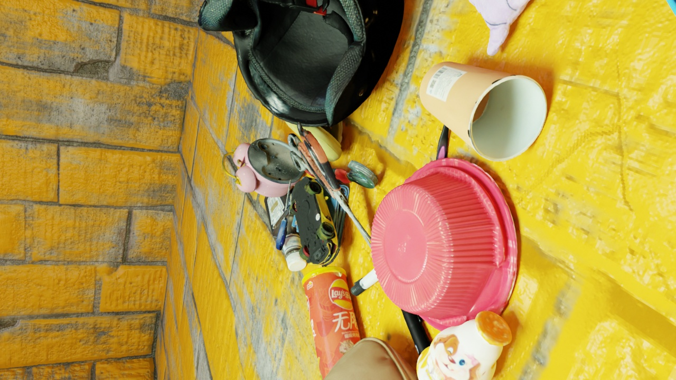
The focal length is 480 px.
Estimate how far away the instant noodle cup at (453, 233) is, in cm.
52.1
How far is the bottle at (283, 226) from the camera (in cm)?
96.6
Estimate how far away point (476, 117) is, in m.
0.438
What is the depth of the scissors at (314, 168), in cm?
80.9
